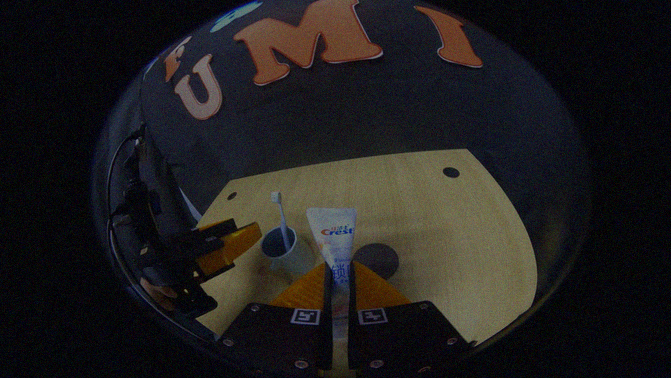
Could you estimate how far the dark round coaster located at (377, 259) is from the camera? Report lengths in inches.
Around 11.6 inches.
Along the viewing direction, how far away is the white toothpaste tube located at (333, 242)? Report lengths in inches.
Around 5.5 inches.
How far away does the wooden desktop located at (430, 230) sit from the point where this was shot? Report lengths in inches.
Around 12.1 inches.
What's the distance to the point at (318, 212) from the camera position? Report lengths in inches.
Around 6.1 inches.
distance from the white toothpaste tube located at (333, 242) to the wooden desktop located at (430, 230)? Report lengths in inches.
Around 10.3 inches.
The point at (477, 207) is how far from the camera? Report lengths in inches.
Around 11.9 inches.
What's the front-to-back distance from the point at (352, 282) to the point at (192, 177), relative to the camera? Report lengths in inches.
Around 21.5 inches.
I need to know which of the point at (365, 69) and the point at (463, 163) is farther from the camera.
The point at (463, 163).
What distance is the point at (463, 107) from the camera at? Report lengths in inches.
Around 13.2 inches.
